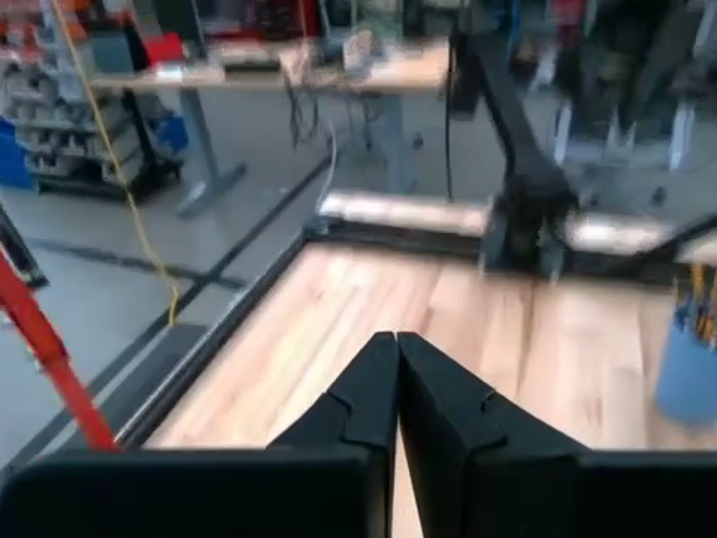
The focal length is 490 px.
Q: Report the depth value at point (56, 30).
A) 8.0 ft B) 4.0 ft
A: A
Q: Which of the two, point (360, 91) or point (423, 163), is further from the camera?
A) point (423, 163) B) point (360, 91)
A: A
Q: Which is nearest the camera out of point (194, 48) and point (487, 65)?
A) point (487, 65) B) point (194, 48)
A: A
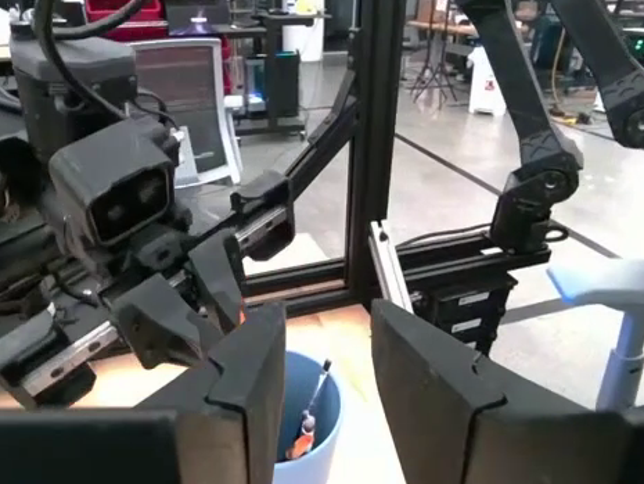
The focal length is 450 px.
Q: Report the depth value at point (492, 332).
A) 2.1 ft B) 4.0 ft C) 1.1 ft
A: A
Q: Which of the two, point (258, 341) or point (295, 122), is further from the camera?
A) point (258, 341) B) point (295, 122)
A: B
Q: Which is nearest the camera out of point (227, 131) and point (276, 269)?
A) point (276, 269) B) point (227, 131)
A: A
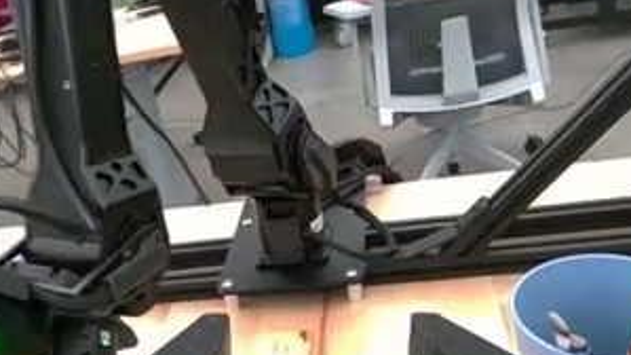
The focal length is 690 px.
Q: Report the depth value at point (494, 60).
A) 1.9 ft B) 7.4 ft C) 1.0 ft D) 3.7 ft
A: B
Q: Which of the two, point (226, 167) or point (125, 53), is further from the camera?
A) point (125, 53) B) point (226, 167)
A: A
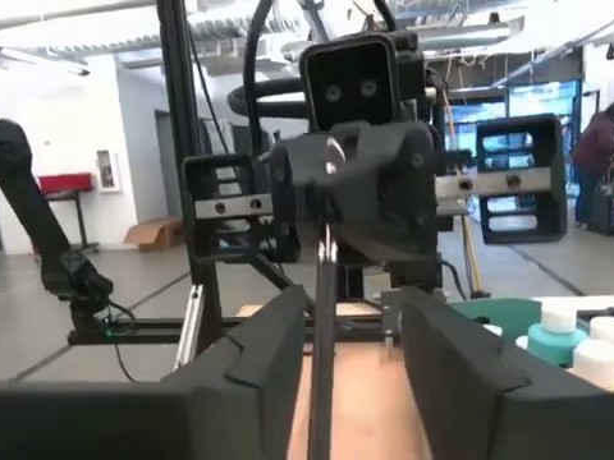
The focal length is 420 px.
Q: Report the depth value at point (347, 198).
A) 0.3 ft B) 0.5 ft C) 0.8 ft D) 1.3 ft
A: B
Q: Which of the two, point (251, 211) or point (123, 21), is further from the camera?
A) point (251, 211) B) point (123, 21)
A: B
